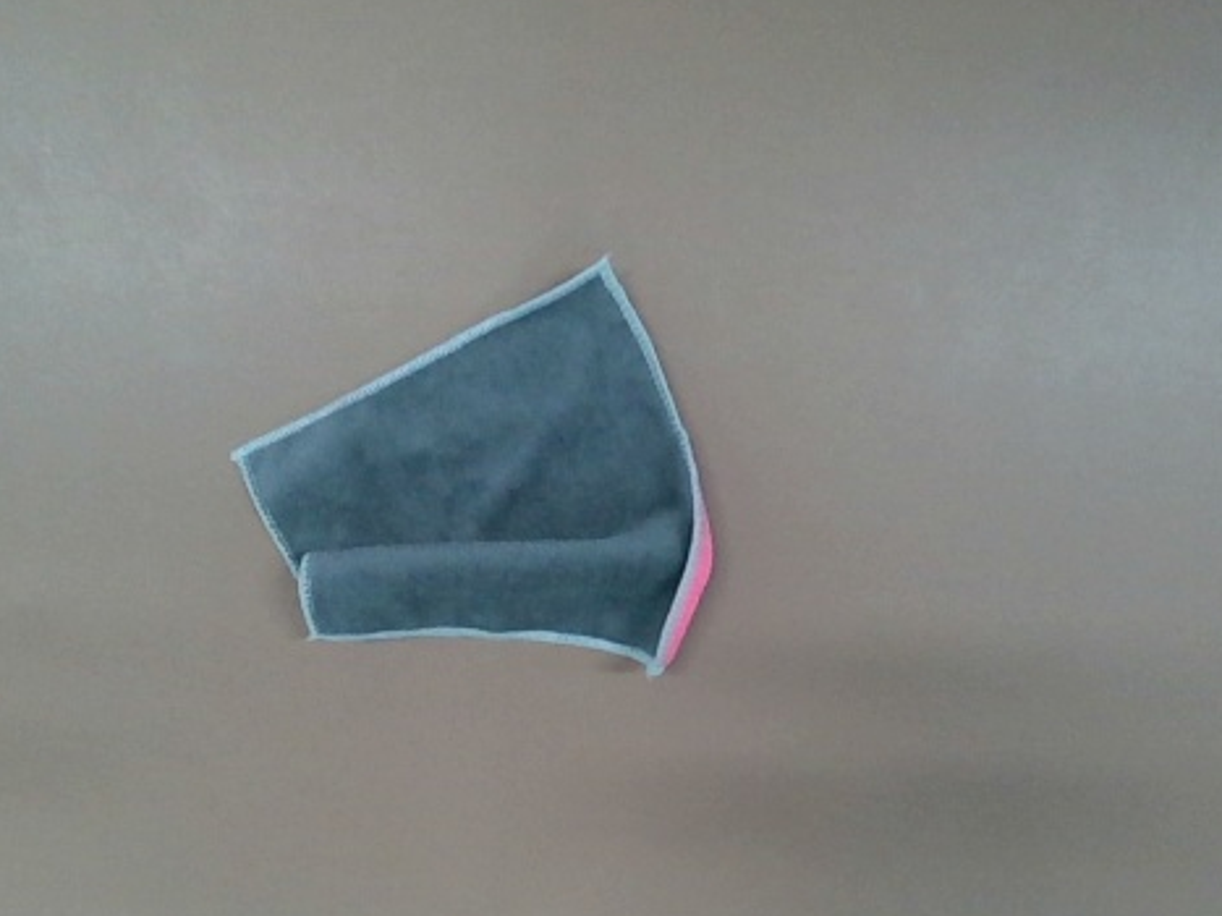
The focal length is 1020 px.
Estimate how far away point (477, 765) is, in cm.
60.0
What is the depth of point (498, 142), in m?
0.54
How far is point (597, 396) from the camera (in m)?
0.56
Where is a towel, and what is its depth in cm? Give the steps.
Pixel: (490, 506)
Edges: (309, 635), (687, 437)
Size in the image = sqrt((687 - 309)^2 + (635 - 437)^2) = 427 px
Actual size ≈ 24.2 cm
Depth = focal length * actual size / size in the image = 1020 * 24.2 / 427 = 57.8 cm
